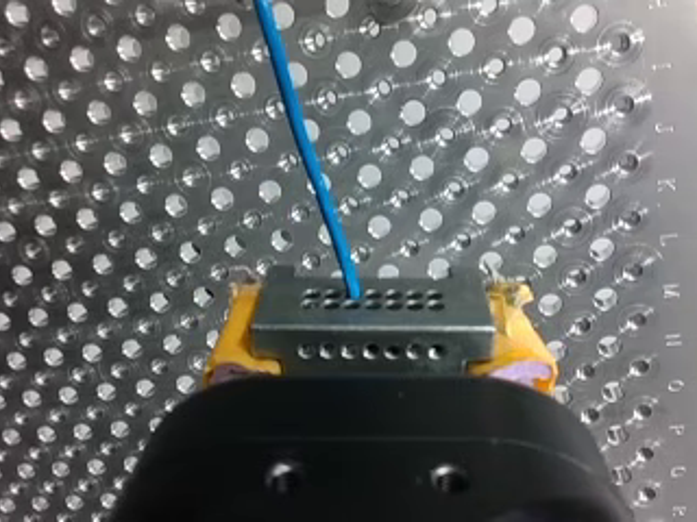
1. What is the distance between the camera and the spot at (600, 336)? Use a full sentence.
The estimated depth of the spot at (600, 336) from the camera is 25.1 cm.
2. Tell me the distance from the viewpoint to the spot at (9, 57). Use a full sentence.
The depth at the spot at (9, 57) is 26.0 cm.
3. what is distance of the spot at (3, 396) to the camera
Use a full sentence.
The spot at (3, 396) sits 32.0 cm from the camera.
